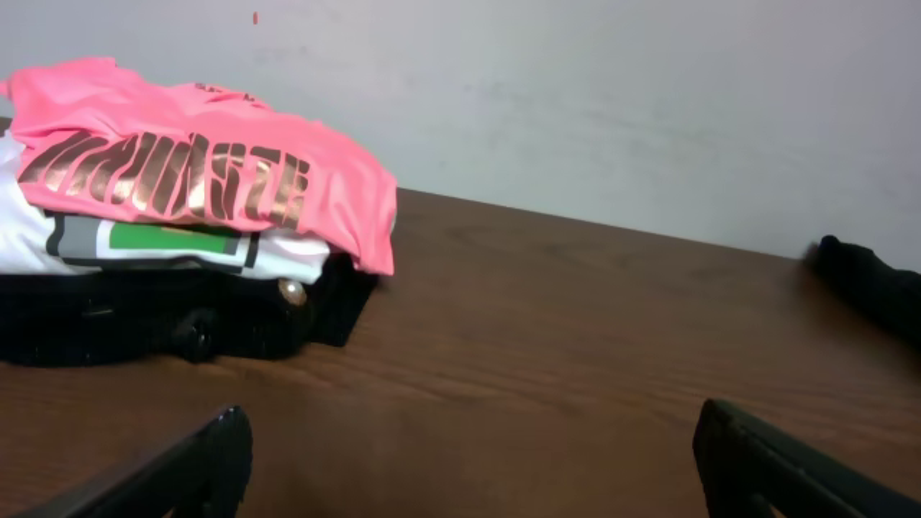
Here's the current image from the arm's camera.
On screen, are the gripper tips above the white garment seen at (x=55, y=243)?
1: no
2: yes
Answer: 1: no
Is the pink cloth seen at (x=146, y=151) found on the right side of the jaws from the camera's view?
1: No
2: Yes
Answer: 1: No
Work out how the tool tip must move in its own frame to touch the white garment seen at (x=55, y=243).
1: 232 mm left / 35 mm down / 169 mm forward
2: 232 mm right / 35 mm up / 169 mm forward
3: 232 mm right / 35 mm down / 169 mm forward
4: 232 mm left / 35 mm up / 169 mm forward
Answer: 1: 232 mm left / 35 mm down / 169 mm forward
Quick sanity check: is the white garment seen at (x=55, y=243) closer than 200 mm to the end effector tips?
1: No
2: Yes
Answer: 1: No
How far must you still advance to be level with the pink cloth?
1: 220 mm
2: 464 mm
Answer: 1: 220 mm
